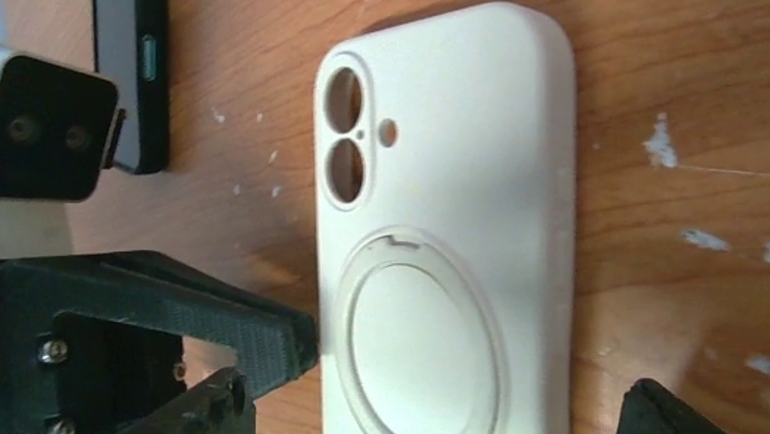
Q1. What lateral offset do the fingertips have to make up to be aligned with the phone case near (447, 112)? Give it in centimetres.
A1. 0.1 cm to the right, more or less.

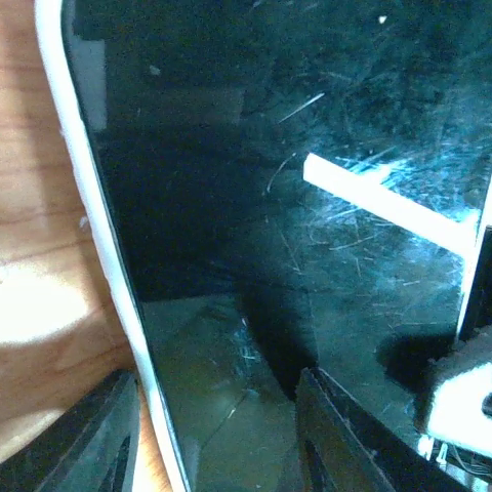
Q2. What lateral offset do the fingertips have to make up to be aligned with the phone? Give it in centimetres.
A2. 1.2 cm to the right, more or less.

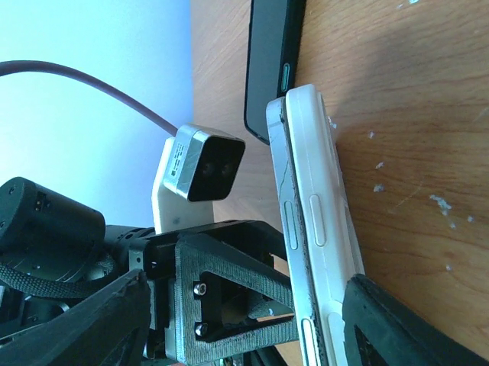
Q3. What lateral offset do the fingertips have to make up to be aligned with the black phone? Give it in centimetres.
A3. 1.9 cm to the right, more or less.

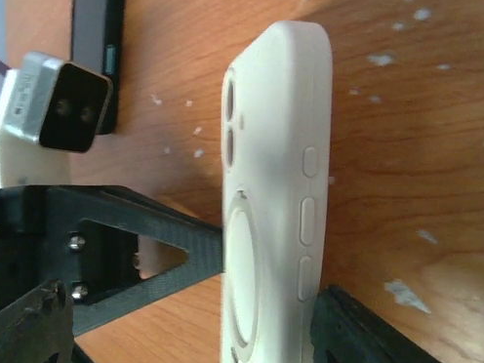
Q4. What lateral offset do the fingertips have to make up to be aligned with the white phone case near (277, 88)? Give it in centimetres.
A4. 1.9 cm to the right, more or less.

